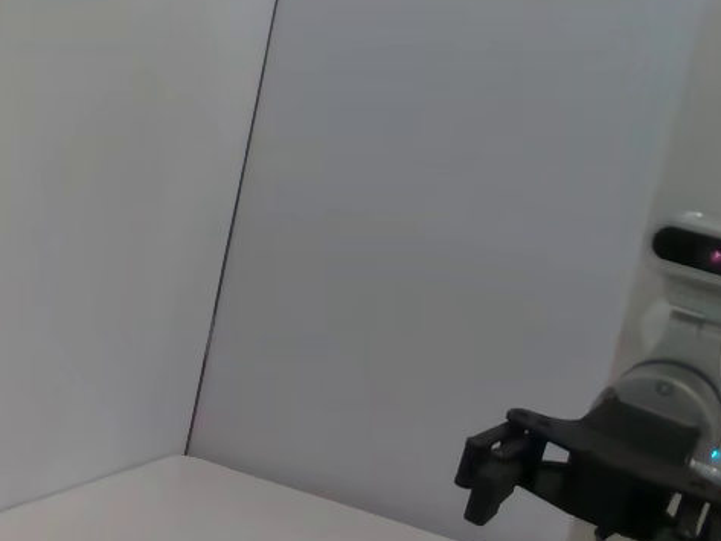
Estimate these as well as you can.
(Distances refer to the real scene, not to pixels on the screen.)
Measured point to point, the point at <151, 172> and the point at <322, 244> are 21.1 cm apart.
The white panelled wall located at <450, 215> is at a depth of 90.2 cm.
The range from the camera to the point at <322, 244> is 92.6 cm.
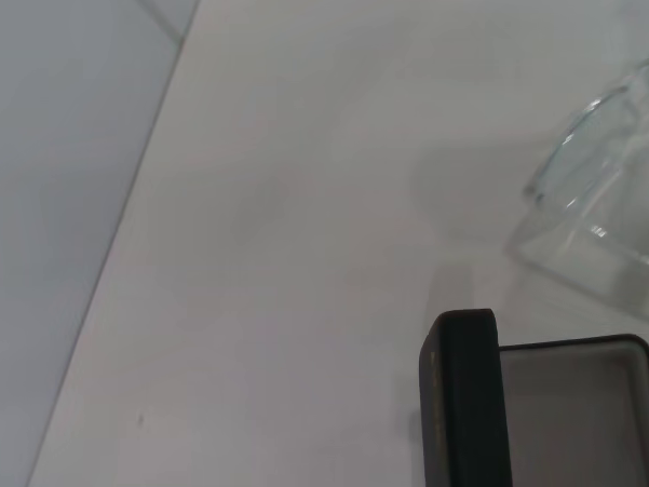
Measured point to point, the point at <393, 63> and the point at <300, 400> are 21.4 cm apart.
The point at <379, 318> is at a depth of 34.4 cm.
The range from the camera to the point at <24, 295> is 38.2 cm.
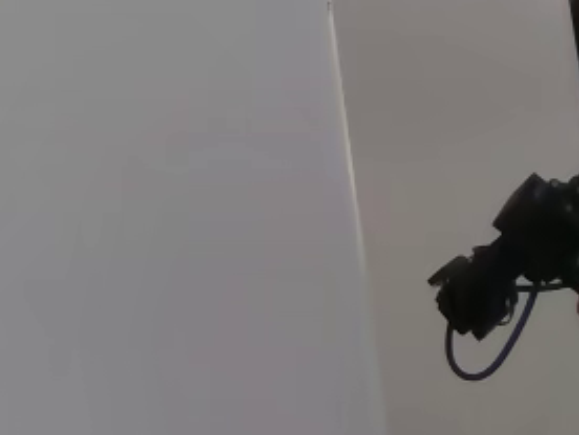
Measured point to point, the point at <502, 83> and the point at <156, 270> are 132.2 cm apart.
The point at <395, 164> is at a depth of 203.0 cm.
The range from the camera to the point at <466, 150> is 202.9 cm.
